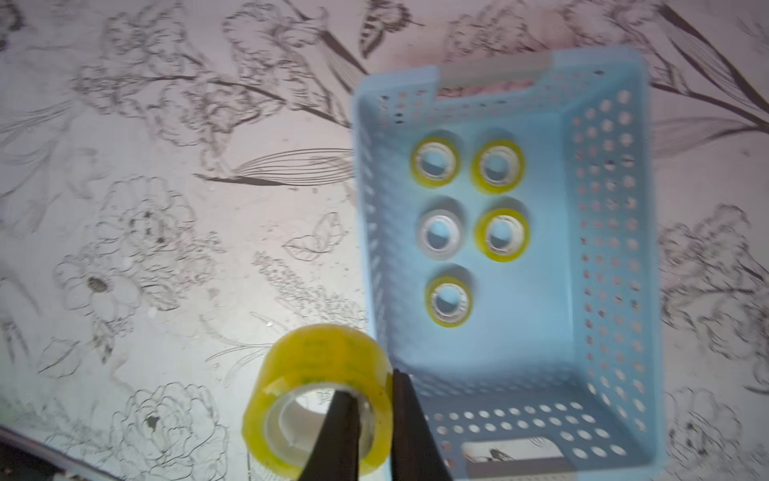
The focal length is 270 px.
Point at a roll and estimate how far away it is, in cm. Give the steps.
Location: (503, 226)
Endpoints: (474, 235), (529, 235)
Apparent size = 529 - 474 = 55 px
Real size: about 5.1 cm
Depth = focal length * real size / apparent size = 270 * 5.1 / 55 = 25.0 cm
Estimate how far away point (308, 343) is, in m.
0.080
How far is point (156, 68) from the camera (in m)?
0.282
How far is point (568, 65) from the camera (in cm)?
19.4
